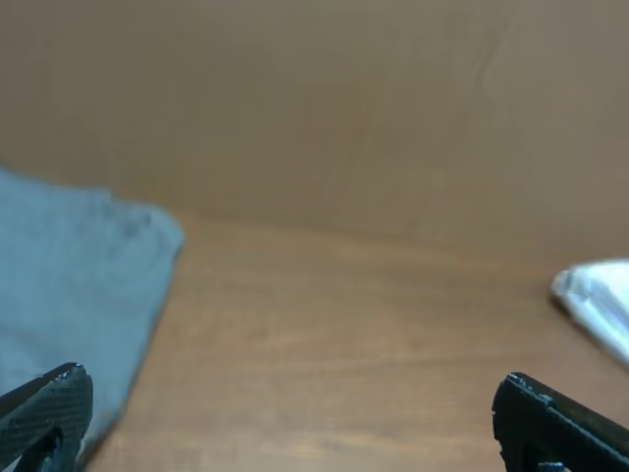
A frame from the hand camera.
Of the point at (343, 272) and the point at (553, 227), the more remote from the camera is the point at (553, 227).
The picture puts the point at (501, 399) at a depth of 0.096m.
The distance from the camera to the point at (66, 399) is 0.083m.
From the look of it, the point at (93, 199) is 0.523m from the camera.
The range from the camera to the point at (475, 125) is 0.639m.
The distance separating the point at (475, 125) and the point at (501, 399) is roughly 0.611m.
In the real scene, the point at (93, 199) and the point at (541, 80) are separated by 0.636m, point to point.
